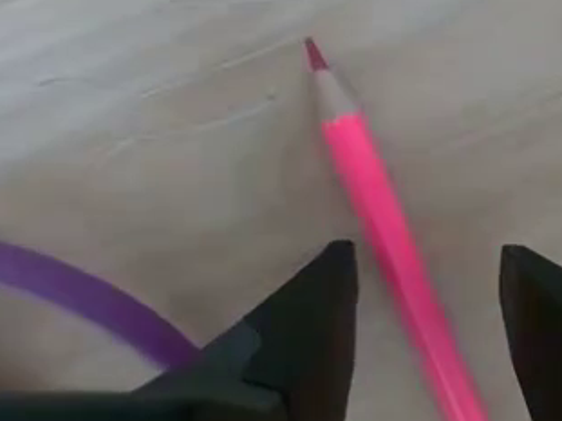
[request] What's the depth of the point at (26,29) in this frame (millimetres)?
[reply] Depth: 92 millimetres.
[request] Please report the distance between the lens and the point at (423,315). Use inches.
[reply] Depth: 4.0 inches.
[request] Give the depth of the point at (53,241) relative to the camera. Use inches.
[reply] Approximately 3.9 inches.
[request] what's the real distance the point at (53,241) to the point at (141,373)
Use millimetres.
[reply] 27 millimetres or so.
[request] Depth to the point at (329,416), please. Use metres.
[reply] The depth is 0.083 metres.
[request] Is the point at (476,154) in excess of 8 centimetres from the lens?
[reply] yes
